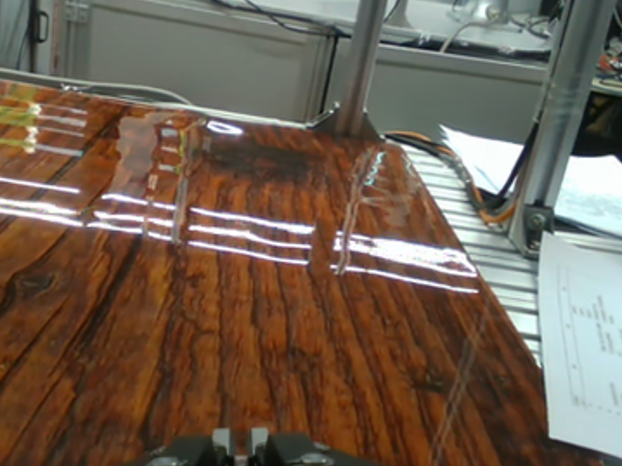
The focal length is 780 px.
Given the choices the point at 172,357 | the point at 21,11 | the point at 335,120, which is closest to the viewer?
the point at 172,357

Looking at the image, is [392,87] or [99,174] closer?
[99,174]

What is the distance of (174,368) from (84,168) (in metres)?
0.32

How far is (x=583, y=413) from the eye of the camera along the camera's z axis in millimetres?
460

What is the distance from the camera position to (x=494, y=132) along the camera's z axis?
2.37 metres

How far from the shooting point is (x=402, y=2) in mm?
2385

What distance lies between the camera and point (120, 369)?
1.341 ft

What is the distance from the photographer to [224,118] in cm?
93.2

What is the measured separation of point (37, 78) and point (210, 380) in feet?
2.12

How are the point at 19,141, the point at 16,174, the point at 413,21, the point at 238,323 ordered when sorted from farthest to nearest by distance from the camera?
1. the point at 413,21
2. the point at 19,141
3. the point at 16,174
4. the point at 238,323

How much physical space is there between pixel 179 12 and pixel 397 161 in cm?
162.7

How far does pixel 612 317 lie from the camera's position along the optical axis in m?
0.59

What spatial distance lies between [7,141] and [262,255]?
29.8cm

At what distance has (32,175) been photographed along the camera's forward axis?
642 millimetres

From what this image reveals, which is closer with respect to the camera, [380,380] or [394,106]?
[380,380]

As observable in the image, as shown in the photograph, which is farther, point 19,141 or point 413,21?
point 413,21

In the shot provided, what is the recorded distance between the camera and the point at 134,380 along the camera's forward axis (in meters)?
0.40

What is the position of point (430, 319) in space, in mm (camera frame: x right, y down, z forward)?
(81, 59, 538)

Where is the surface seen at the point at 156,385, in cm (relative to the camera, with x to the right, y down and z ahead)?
(-8.0, 7.9, 40.2)

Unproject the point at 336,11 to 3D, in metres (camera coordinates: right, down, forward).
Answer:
(0.081, -0.702, 2.488)

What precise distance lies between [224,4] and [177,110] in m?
1.50

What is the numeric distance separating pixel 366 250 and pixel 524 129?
185.0cm

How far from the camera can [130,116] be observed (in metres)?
0.86
